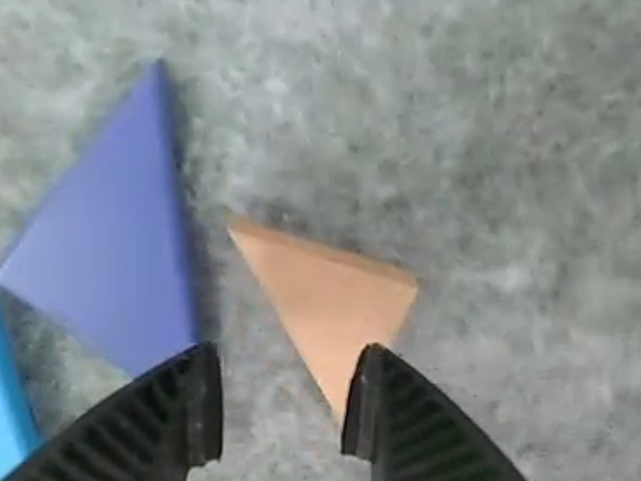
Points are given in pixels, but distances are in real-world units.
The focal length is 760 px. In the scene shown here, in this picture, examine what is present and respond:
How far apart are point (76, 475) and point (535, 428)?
9.9 centimetres

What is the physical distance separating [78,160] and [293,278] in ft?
0.144

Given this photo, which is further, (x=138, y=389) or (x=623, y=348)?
(x=623, y=348)

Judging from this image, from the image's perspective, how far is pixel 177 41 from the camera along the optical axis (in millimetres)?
129

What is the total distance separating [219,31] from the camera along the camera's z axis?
12.9 centimetres

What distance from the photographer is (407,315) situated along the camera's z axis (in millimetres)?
149

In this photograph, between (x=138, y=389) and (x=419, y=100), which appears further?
(x=419, y=100)

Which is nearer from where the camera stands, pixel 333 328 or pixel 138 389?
pixel 138 389

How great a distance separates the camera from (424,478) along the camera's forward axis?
0.321 ft

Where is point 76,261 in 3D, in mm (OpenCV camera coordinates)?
(-44, 4, 133)

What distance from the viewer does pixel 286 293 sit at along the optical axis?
0.142m

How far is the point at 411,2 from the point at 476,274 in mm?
51

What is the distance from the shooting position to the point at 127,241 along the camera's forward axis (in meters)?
0.133

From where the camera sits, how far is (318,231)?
0.142 metres

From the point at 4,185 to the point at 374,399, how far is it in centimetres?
7.6

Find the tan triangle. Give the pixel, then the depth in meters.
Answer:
(323, 296), 0.142 meters

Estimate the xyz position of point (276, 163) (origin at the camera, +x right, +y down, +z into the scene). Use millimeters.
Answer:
(-8, -14, 137)

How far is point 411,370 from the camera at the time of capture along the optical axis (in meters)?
0.120
